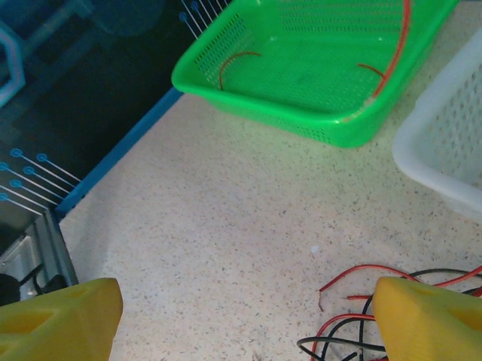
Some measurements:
What's the forward offset of the green basket at (305, 86) from the fingertips along the tool axis, in mm? A rough figure will do. Number only.
Answer:
422
Figure out whether the white basket at (437, 143) lies left or right of the hand.
Answer:
right
Does the green basket at (305, 86) sit on the left-hand side of the gripper in this picture? (Y/N)
Answer:
N
What vertical jog, in the gripper's own frame, puts the fingertips in line with the green basket at (305, 86), in mm? A rough figure will do. Number only. Positive means up.
Answer:
+4
Tell me the distance from the camera to the white basket at (437, 143). Use mm. A rough figure will do. Number only.
Answer:
254
